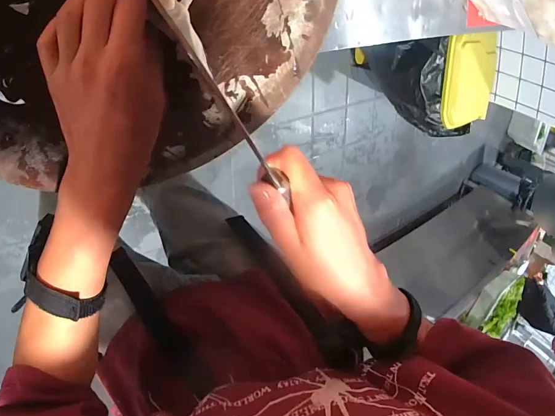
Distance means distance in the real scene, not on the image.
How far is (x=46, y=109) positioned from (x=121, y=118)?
0.265 ft

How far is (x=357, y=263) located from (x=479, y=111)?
4.235ft

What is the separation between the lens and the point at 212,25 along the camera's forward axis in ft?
0.92

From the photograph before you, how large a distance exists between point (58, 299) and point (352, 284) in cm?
22.1

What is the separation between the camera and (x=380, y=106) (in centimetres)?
172.7

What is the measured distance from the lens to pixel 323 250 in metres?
0.27

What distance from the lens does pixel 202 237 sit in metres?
0.59

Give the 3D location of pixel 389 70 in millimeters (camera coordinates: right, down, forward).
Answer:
(406, -448, 1202)

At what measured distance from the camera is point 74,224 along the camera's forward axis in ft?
0.78

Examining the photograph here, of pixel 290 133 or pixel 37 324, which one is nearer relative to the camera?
pixel 37 324

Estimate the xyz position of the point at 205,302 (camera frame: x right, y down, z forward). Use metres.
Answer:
(-0.084, 0.118, 0.451)

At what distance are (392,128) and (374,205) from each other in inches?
16.36

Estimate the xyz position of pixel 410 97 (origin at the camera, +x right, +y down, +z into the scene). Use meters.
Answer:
(0.470, -0.351, 1.198)

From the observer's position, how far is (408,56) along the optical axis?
1.14 metres

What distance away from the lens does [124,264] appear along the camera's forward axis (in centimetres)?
50.2

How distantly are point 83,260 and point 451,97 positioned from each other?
1.21 metres

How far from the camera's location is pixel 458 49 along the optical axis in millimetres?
1049

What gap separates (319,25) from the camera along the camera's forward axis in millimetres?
341

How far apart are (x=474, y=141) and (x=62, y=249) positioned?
277.5cm
